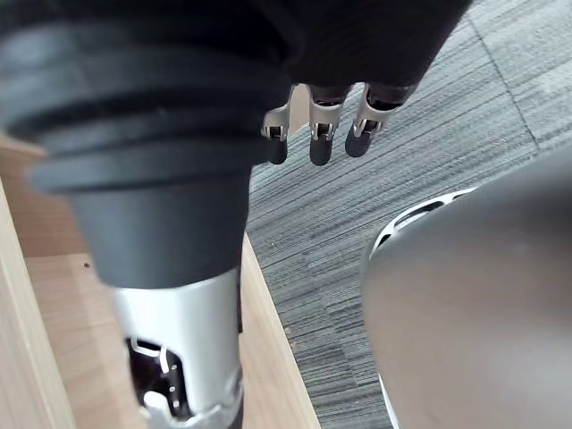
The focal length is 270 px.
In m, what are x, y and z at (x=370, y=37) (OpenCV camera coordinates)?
(0.023, -0.048, 0.067)

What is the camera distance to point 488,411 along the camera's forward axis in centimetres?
11.8

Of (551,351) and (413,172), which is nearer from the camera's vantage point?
(551,351)

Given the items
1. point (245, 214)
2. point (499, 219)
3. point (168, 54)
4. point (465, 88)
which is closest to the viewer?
point (168, 54)

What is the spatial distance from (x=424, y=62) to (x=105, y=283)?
109mm

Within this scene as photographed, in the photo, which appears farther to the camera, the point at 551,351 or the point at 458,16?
the point at 551,351

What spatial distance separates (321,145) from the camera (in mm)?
200

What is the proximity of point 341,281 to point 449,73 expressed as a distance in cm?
46.6

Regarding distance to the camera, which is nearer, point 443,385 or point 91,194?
point 91,194

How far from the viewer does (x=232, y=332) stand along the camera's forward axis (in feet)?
0.206

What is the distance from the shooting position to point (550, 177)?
12.1 cm

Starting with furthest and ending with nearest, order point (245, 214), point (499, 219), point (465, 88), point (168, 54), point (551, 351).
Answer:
point (465, 88) > point (499, 219) > point (551, 351) > point (245, 214) > point (168, 54)

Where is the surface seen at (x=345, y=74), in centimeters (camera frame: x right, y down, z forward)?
(2.0, -4.6, 8.1)

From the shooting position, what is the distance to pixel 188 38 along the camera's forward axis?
44mm

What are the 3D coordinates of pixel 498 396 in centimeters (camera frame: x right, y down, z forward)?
(9.8, 7.6, 11.6)

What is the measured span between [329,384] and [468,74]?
0.703 metres

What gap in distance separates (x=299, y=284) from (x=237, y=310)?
58.0 cm

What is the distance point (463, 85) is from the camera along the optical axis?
0.499 meters

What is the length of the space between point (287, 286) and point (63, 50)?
629 millimetres

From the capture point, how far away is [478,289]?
0.410 ft

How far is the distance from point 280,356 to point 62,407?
45.0 cm

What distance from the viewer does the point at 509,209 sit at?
0.127 meters

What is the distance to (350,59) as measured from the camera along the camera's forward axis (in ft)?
0.242
